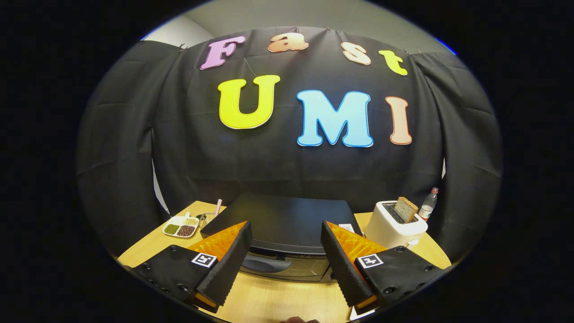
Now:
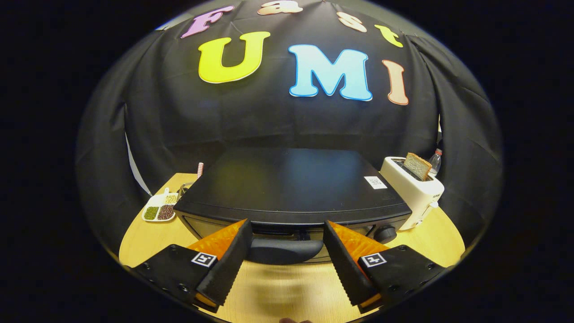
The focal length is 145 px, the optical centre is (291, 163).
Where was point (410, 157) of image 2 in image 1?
[400, 201]
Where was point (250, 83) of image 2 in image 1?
[263, 130]
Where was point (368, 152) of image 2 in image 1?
[367, 196]
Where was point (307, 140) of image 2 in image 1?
[312, 185]
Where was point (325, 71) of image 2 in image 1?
[329, 119]
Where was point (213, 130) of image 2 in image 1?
[231, 171]
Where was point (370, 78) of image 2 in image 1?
[371, 122]
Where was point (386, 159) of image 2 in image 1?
[377, 204]
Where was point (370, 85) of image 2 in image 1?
[372, 129]
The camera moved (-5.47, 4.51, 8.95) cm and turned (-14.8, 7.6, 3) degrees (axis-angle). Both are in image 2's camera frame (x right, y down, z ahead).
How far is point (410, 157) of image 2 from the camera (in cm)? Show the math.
In image 1: (400, 201)
Lens distortion: too large to triangulate
Estimated depth ≈ 31.8 cm
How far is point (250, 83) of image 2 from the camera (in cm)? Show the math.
In image 1: (263, 130)
Lens distortion: too large to triangulate
Estimated depth ≈ 43.9 cm
